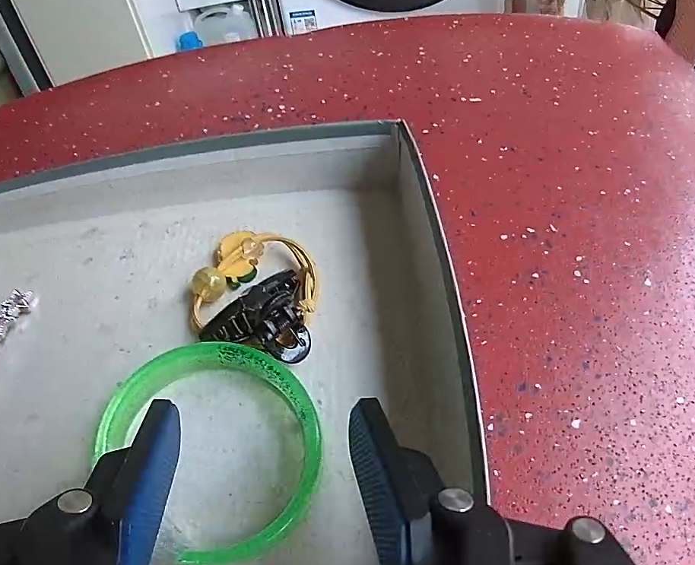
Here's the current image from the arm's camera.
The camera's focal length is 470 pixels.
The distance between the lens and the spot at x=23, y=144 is 28cm.
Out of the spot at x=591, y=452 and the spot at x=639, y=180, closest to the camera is the spot at x=591, y=452.
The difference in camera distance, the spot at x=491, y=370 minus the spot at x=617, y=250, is -3cm.
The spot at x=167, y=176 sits 20cm from the camera.
